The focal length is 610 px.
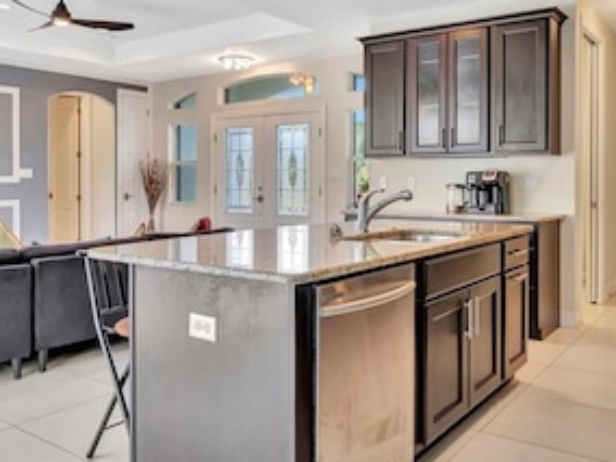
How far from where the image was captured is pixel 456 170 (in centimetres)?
540

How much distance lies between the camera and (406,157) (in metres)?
5.38

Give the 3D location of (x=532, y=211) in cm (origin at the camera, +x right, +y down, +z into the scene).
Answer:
(185, -18, 495)

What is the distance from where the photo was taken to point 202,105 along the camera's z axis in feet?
27.9

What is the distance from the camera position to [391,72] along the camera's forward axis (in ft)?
17.4

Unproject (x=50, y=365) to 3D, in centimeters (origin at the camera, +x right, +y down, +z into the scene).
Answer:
(-161, 83, 404)

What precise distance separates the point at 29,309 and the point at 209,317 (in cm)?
215

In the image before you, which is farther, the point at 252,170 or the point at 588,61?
the point at 252,170

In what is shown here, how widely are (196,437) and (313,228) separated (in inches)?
53.5

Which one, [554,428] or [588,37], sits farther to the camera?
[588,37]

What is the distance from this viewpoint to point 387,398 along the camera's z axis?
2.27 m

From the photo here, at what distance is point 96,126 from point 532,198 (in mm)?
6199

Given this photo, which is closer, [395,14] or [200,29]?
[395,14]

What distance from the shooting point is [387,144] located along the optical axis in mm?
5404

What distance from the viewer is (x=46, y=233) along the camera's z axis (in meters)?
7.89

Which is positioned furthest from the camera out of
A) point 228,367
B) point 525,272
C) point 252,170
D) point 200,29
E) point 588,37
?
point 252,170

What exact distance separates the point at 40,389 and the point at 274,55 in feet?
15.4

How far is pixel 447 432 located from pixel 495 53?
3.12 meters

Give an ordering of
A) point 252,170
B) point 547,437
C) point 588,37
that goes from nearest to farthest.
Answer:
point 547,437 < point 588,37 < point 252,170

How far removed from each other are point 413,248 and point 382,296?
1.17 feet

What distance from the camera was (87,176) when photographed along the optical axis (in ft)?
28.7

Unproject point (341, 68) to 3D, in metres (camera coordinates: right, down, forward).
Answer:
(0.41, -1.96, 7.14)

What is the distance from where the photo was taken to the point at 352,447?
211cm
